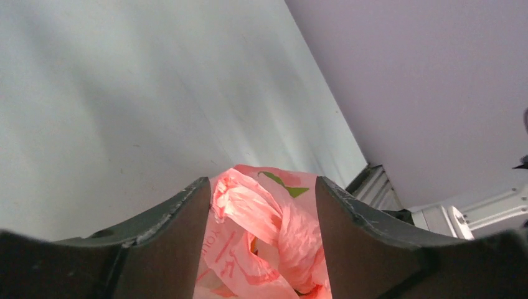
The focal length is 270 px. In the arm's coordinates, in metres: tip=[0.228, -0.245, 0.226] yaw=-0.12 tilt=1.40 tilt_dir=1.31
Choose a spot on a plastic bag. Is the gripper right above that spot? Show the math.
Plastic bag: at (263, 261)
Spot straight below the gripper: (138, 236)
Offset right in the image ~ 0.049 m
Offset up in the image ~ -0.034 m
Image right, in the arm's axes = (cos(yaw), sin(yaw)) = (cos(-0.12), sin(-0.12)) = (0.993, -0.120)
Image up, in the arm's axes = (-sin(yaw), cos(yaw)) = (0.120, 0.993)
Move = offset right * image right + offset up * image up = 0.049 * (0.993, -0.120) + (-0.034) * (0.120, 0.993) = (0.045, -0.040) m
New position = tip + move = (0.228, -0.245) + (0.045, -0.040) = (0.273, -0.285) m
Length of the move = sqrt(0.045**2 + (-0.040)**2) = 0.060 m
Lined up (within 0.02 m)? 0.060 >= 0.02, so no
